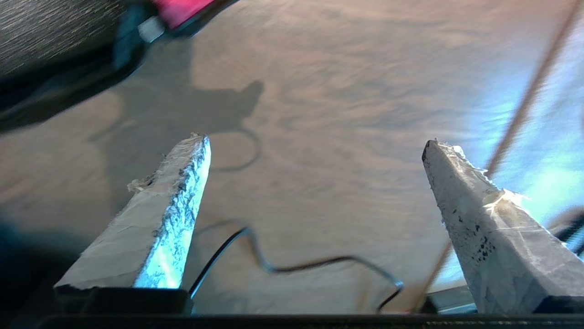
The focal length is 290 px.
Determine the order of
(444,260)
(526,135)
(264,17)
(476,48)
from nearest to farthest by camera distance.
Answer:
(264,17)
(476,48)
(526,135)
(444,260)

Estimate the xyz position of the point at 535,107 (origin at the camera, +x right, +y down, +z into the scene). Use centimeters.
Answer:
(43.3, -10.7, 51.9)

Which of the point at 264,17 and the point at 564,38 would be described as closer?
the point at 264,17

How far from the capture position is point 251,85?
381 mm

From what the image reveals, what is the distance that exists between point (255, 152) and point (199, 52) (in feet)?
0.507

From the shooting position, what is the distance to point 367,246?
62.1 centimetres

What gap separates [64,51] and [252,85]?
21.9 cm

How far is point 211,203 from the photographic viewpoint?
0.465 metres

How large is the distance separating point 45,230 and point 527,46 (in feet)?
2.514

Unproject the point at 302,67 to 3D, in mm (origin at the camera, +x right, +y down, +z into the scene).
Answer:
(11, -129, 384)

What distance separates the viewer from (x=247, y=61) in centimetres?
36.4

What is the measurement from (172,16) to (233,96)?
7.45 inches

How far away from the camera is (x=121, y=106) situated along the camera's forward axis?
0.355 metres

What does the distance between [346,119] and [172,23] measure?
294 millimetres

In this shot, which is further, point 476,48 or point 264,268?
point 264,268

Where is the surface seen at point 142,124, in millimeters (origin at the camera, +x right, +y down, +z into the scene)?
(-193, -54, 373)

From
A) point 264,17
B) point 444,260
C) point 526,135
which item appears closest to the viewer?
point 264,17

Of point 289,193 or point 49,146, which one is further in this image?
point 289,193

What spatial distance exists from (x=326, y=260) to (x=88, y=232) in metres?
0.427

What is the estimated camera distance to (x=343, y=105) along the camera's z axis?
428mm

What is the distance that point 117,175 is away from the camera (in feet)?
1.313

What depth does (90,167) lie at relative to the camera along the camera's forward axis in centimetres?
38.5

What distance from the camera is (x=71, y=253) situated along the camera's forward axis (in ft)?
1.469
